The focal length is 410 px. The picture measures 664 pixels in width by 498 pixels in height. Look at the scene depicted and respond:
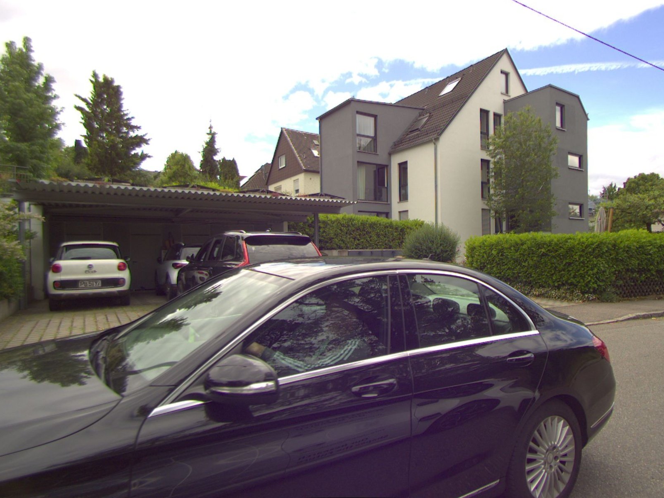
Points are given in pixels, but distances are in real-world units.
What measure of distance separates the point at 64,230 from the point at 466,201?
1923cm

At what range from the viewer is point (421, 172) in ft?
76.3

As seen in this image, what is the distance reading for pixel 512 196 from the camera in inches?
821

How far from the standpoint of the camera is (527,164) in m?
20.6

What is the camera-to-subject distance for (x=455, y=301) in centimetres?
323

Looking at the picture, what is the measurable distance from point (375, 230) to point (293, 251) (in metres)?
14.4

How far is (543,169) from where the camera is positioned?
22861 millimetres

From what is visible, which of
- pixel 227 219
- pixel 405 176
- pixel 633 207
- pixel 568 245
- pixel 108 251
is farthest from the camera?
pixel 405 176

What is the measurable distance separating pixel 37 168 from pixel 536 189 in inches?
917

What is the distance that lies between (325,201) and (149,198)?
5.67 metres

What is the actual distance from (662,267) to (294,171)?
29961mm

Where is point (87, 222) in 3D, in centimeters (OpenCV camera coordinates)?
(-858, -89, 1490)

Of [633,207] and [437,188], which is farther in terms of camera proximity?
[437,188]

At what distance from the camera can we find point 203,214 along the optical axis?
1577cm

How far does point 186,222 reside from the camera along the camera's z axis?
16.7 metres

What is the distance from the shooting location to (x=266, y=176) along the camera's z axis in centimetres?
4390

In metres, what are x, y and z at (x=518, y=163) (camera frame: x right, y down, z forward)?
(9.51, -4.19, 20.35)

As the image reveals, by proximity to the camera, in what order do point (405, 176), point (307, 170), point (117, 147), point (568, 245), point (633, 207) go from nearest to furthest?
point (568, 245) → point (633, 207) → point (405, 176) → point (117, 147) → point (307, 170)

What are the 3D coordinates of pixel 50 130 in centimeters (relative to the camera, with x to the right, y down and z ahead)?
(-898, -365, 1361)

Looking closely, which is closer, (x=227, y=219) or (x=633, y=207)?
(x=633, y=207)

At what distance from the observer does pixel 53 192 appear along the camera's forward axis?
11138 millimetres

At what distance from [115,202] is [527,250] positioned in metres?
12.3

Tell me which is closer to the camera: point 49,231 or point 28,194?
point 28,194
